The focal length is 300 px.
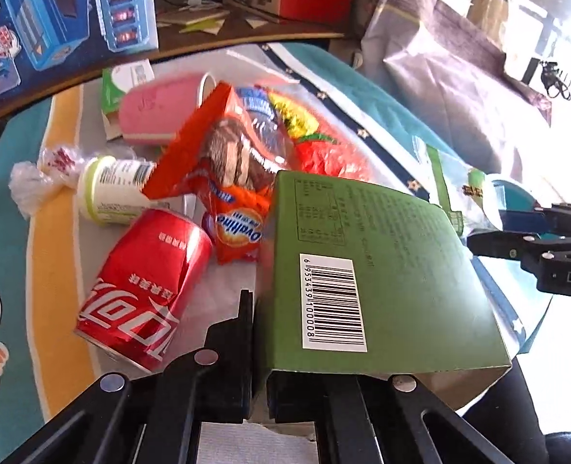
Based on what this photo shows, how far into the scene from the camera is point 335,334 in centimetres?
7.5

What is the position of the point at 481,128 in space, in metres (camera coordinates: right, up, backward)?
(0.378, 0.191, -0.453)

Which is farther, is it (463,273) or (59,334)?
(59,334)

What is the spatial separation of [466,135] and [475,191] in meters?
0.400

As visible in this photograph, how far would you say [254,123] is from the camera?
223 millimetres

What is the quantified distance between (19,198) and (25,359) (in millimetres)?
157

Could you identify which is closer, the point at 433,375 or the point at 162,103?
the point at 433,375

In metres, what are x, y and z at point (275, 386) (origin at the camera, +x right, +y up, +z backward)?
(-0.002, -0.042, -0.073)

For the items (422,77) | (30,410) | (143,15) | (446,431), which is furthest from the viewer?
(422,77)

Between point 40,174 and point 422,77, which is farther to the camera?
point 422,77

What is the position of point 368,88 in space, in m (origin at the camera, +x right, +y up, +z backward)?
(0.132, 0.219, -0.410)

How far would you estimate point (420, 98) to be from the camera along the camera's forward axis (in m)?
0.509

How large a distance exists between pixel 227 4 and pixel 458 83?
613mm

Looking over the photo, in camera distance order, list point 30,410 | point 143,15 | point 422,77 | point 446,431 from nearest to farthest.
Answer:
point 446,431, point 30,410, point 143,15, point 422,77

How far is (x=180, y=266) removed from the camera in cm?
16.1

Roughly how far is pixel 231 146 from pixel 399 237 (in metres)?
0.100

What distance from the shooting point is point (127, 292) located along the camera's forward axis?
0.142 m

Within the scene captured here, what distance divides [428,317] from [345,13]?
741mm

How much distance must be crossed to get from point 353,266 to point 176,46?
1.645 ft

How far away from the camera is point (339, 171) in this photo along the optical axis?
8.53 inches

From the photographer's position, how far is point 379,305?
84 millimetres

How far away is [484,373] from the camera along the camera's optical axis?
0.247ft

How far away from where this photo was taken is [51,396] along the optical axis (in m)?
0.132
